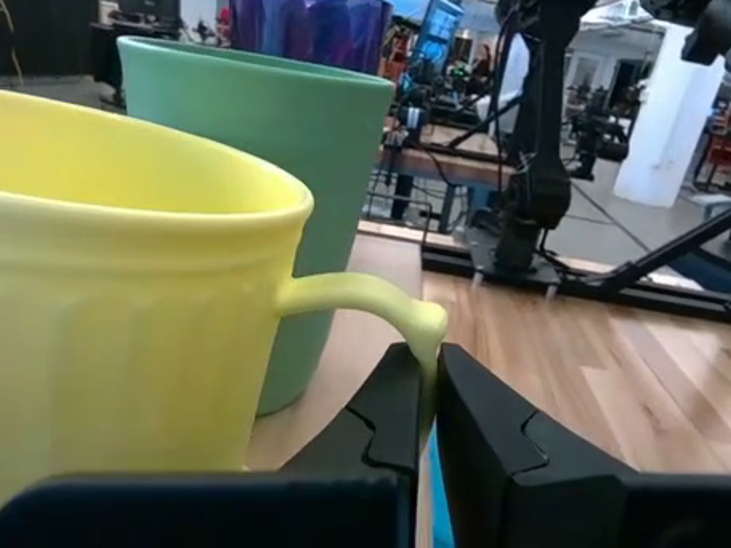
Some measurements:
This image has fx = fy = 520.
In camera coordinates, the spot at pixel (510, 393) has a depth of 0.080 m.
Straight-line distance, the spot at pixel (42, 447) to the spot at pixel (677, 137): 5.492 m.
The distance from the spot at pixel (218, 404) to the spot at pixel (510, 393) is 0.048 m.
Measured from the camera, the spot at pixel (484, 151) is 1.907 m away.
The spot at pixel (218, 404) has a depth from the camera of 0.088 m.
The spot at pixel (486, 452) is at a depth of 0.067 m.
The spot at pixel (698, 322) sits 0.731 m from the camera.
